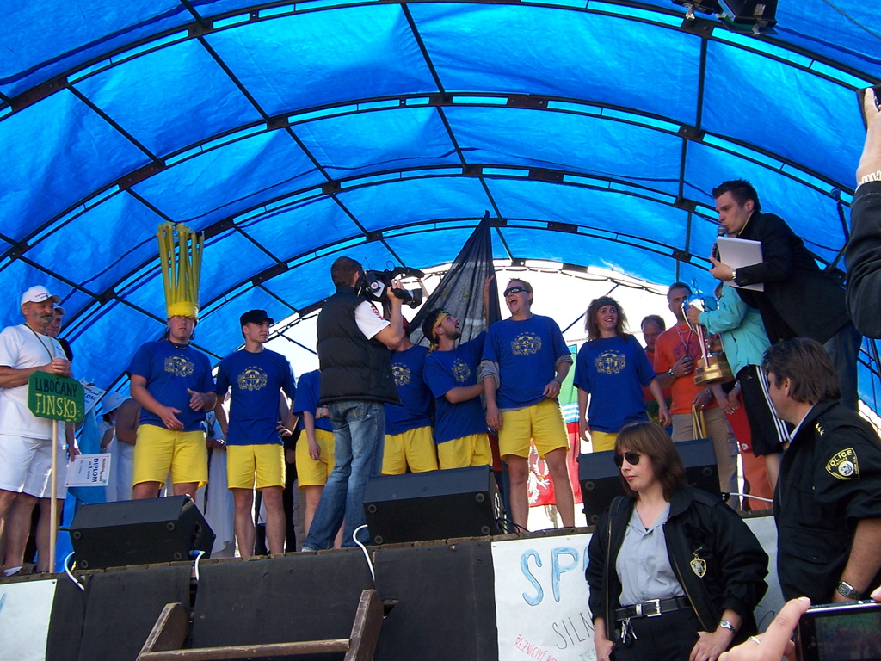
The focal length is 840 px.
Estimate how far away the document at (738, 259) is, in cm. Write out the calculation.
Edges: (740, 238), (740, 287)
Physical size: about 23.2 cm
Apparent size = 287 - 238 = 49 px
Depth = focal length * physical size / apparent size = 840 * 23.2 / 49 = 397.7 cm
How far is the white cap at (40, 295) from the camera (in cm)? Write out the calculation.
Edges: (20, 302), (60, 300)
Physical size: about 26.4 cm
Apparent size = sqrt((60 - 20)^2 + (302 - 300)^2) = 40 px
Depth = focal length * physical size / apparent size = 840 * 26.4 / 40 = 554.4 cm
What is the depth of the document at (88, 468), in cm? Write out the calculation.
Edges: (67, 470), (109, 470)
Physical size: about 27.4 cm
Apparent size = 109 - 67 = 42 px
Depth = focal length * physical size / apparent size = 840 * 27.4 / 42 = 548.0 cm
